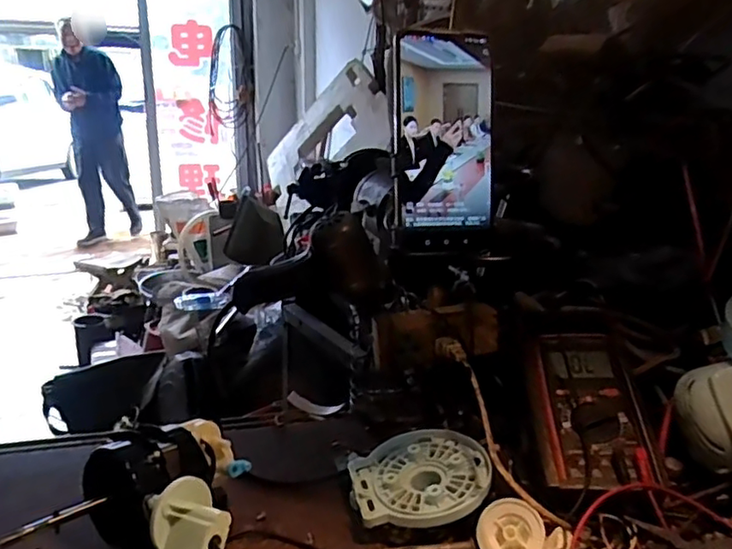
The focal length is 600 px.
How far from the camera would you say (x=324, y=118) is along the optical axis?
252.2cm

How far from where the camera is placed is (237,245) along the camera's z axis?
2.36 m

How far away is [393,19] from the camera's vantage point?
7.826 feet

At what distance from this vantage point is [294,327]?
1164 millimetres

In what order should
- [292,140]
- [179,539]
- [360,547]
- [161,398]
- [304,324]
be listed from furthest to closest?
[292,140]
[161,398]
[304,324]
[360,547]
[179,539]

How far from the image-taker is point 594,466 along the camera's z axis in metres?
0.53

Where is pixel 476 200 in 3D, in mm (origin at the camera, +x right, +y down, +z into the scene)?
(84, -56, 454)

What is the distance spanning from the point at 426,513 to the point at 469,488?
44 mm

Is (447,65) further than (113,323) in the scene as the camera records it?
No

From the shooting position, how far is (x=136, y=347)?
2.48 metres

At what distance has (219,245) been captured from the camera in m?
2.68

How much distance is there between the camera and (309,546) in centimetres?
49.3

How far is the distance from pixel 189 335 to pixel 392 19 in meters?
1.46

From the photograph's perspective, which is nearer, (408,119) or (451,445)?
(408,119)

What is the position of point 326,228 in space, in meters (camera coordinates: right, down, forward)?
(-0.041, -0.047, 0.612)

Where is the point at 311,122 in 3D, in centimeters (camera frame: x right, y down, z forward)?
(-23.4, -65.5, 258.2)

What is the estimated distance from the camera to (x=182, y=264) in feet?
8.51

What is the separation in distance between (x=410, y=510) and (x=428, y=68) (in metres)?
0.35

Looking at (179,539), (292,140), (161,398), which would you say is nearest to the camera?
(179,539)

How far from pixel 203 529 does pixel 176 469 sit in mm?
70

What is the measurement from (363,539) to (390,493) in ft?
0.14

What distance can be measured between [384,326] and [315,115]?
6.900 feet

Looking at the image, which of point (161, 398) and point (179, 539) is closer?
point (179, 539)
